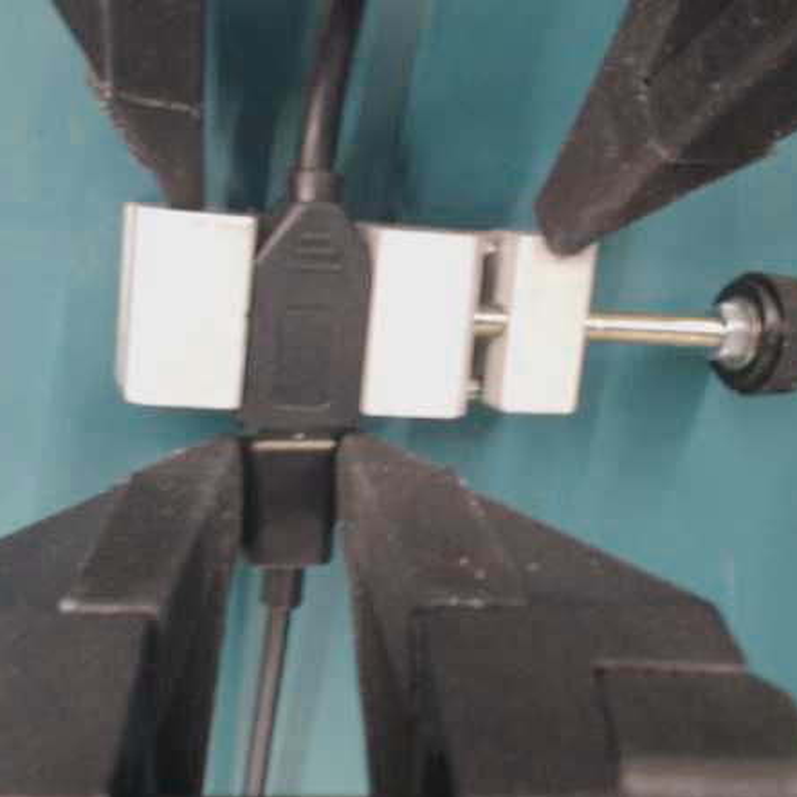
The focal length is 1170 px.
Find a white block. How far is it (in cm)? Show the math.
Pixel: (186, 260)
Opposite edges: (174, 407), (191, 211)
Apparent size = √((191 − 174)² + (407 − 211)²) = 197 px
Actual size ≈ 2.6 cm
Depth = focal length × actual size / apparent size = 1170 × 2.6 / 197 = 15.4 cm
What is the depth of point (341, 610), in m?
0.182
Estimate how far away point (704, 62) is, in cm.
11.4
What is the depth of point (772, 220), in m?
0.186
